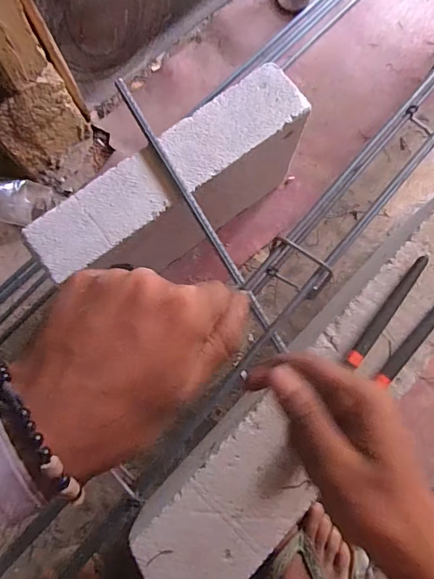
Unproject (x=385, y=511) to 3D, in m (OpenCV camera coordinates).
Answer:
(0.088, 0.116, 0.217)

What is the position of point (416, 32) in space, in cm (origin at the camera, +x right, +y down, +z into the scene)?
(34.3, -44.3, 71.6)

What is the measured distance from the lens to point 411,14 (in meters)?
0.720

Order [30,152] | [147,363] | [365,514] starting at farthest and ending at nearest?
1. [30,152]
2. [365,514]
3. [147,363]

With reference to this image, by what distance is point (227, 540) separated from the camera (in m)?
0.384

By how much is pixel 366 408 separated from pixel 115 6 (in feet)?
2.063

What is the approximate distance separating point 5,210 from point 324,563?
0.651m

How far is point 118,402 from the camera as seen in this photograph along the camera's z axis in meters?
0.175

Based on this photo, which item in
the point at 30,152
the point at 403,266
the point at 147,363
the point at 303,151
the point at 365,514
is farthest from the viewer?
the point at 303,151

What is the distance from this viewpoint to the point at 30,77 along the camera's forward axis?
1.652ft

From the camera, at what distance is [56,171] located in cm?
66.1

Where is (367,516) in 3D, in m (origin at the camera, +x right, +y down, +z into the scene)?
(0.080, 0.120, 0.221)

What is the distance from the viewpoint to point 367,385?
24.3cm

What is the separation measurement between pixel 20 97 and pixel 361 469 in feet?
1.783

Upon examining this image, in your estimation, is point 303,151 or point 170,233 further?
point 303,151

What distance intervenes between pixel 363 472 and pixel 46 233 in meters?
0.368

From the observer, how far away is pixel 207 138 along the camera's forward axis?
1.497ft

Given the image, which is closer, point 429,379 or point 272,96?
point 272,96

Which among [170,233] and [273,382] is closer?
[273,382]

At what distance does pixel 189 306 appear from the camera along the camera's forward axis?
0.186 metres

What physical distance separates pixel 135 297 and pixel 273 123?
0.346m

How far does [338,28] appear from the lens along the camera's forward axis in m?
0.711

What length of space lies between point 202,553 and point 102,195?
365mm
